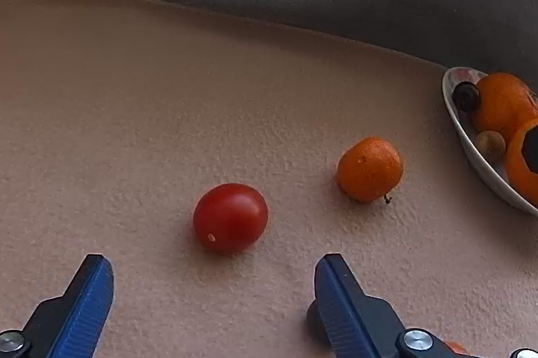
If the camera focused exactly on the small dark fruit at [465, 95], would the red tomato at [231, 211] be blurred because it lies in front of the focus or behind the focus?
in front of the focus

After mirroring the image left-to-right, would the red tomato at [231, 211] sit to the right or left of the small dark fruit at [465, 95]?
right

If the camera faces along -z, as in OpenGL, which would have the smaller z coordinate, the red tomato at [231, 211] or the small dark fruit at [465, 95]?
the small dark fruit

If I stand where the camera is, which way do I move my hand to go from the small dark fruit at [465, 95] to the red tomato at [231, 211], left or right?
left

